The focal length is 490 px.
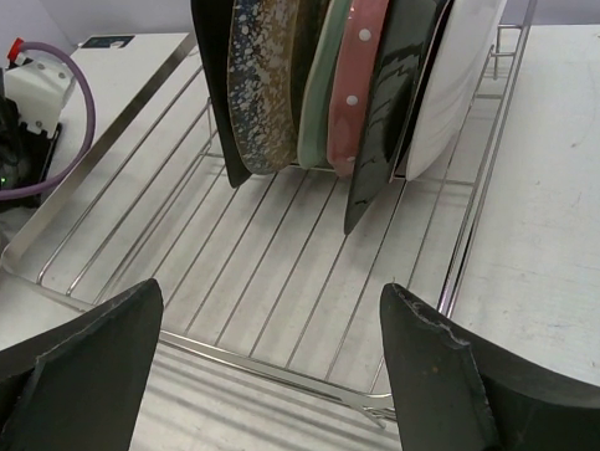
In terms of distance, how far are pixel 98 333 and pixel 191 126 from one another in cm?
50.9

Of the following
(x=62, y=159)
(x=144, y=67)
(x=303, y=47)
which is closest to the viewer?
(x=303, y=47)

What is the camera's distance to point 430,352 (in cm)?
10.0

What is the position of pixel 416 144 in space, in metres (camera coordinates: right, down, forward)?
(0.075, -0.051, 0.314)

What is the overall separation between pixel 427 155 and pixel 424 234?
7.5cm

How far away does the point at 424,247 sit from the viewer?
386 mm

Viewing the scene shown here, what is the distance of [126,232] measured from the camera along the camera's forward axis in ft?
1.625

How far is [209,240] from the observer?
456 millimetres

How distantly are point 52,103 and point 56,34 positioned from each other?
0.491 m

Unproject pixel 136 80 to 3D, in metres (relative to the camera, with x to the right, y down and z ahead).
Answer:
(-0.236, -0.209, 0.699)

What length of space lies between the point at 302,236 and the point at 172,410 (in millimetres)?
176

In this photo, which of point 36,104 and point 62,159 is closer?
point 36,104

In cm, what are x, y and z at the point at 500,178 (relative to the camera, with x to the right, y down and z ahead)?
(16.7, -3.9, 41.0)

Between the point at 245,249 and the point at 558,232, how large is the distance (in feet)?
0.828

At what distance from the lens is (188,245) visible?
0.458 m

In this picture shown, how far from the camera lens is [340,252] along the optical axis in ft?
1.327

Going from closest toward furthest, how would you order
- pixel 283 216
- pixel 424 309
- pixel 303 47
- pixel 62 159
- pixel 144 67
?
pixel 424 309 → pixel 303 47 → pixel 283 216 → pixel 62 159 → pixel 144 67

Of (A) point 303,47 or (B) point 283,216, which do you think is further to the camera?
(B) point 283,216

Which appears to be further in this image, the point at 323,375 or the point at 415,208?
the point at 415,208

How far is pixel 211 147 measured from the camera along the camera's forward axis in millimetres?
548

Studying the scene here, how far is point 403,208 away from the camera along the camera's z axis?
16.39 inches

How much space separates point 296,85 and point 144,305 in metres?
0.229

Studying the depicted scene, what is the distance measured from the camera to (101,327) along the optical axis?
0.334 ft
